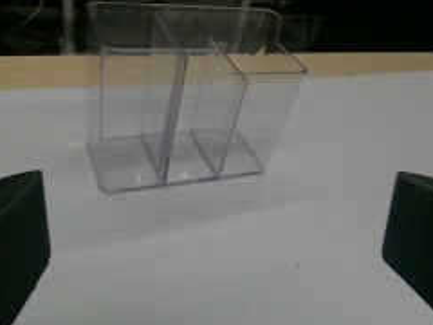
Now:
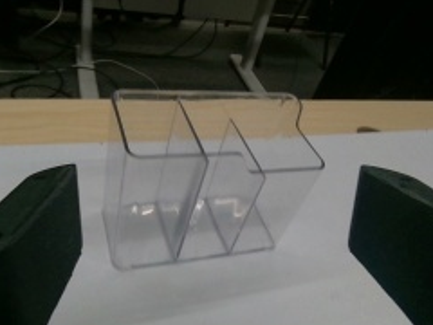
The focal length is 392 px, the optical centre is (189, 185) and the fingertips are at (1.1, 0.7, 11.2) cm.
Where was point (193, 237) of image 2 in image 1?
[180, 163]
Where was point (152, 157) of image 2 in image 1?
[129, 54]
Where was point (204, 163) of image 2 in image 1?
[183, 62]
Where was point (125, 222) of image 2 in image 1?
[110, 151]
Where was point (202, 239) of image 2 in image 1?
[190, 165]
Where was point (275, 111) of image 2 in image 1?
[255, 25]
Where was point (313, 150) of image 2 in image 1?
[294, 59]
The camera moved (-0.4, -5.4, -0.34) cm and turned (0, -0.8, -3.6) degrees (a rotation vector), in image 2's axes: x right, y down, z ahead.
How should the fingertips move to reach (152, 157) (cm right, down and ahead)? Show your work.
Same point in image 1: (129, 54)
Lens distortion: small
Corrected for the turn = (129, 54) rotated by (0, 0.8, 3.6) degrees = (143, 51)
Shift in y = 51 - 157 = -106 px
Pixels from centre = 51 - 185 = -134 px
Depth = (focal length × move down - pixels from centre × move ahead) / shift = (392 × (-5.4) - (-134) × (-0.34)) / (-106) = (-2116.8 - 45.56) / (-106) = -2162.36 / (-106) = 20.4 cm
Right of the camera = (x - centre x) × depth / focal length = (152 - 189) × 20.4 / 392 = -1.9 cm
Down from the camera = (y - centre y) × depth / focal length = (157 - 185) × 20.4 / 392 = -1.5 cm
From the fingertips = (right, down, depth) - fingertips = (-1.9, -1.5, 20.4) - (1.1, 0.7, 11.2) = (-3.0, -2.2, 9.2) cm
If I closed now, would that point be between the fingertips? no
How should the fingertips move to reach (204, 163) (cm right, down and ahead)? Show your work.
Same point in image 1: (183, 62)
Lens distortion: small
Corrected for the turn = (183, 62) rotated by (0, 0.8, 3.6) degrees = (196, 62)
Shift in y = 62 - 163 = -101 px
Pixels from centre = 62 - 185 = -123 px
Depth = (focal length × move down - pixels from centre × move ahead) / shift = (392 × (-5.4) - (-123) × (-0.34)) / (-101) = (-2116.8 - 41.82) / (-101) = -2158.62 / (-101) = 21.4 cm
Right of the camera = (x - centre x) × depth / focal length = (204 - 189) × 21.4 / 392 = 0.8 cm
Down from the camera = (y - centre y) × depth / focal length = (163 - 185) × 21.4 / 392 = -1.2 cm
From the fingertips = (right, down, depth) - fingertips = (0.8, -1.2, 21.4) - (1.1, 0.7, 11.2) = (-0.3, -1.9, 10.2) cm
If I closed now, would that point be between the fingertips? no
